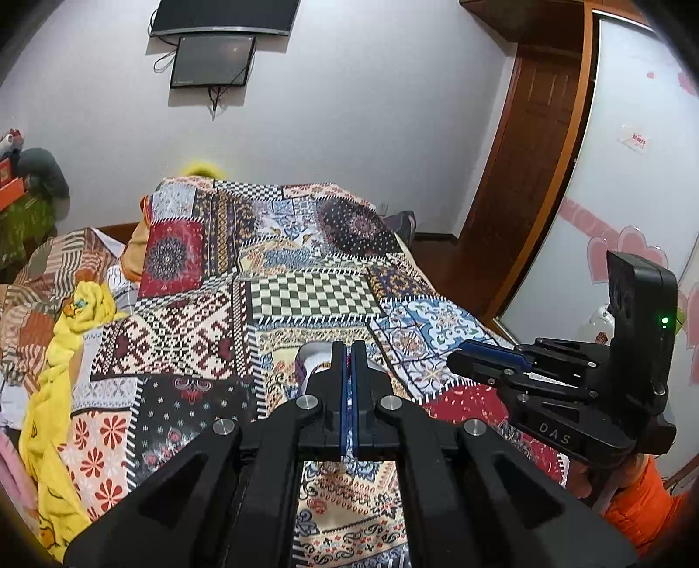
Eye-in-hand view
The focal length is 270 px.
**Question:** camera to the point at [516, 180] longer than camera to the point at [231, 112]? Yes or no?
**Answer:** Yes.

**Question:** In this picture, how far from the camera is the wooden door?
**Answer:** About 152 cm.

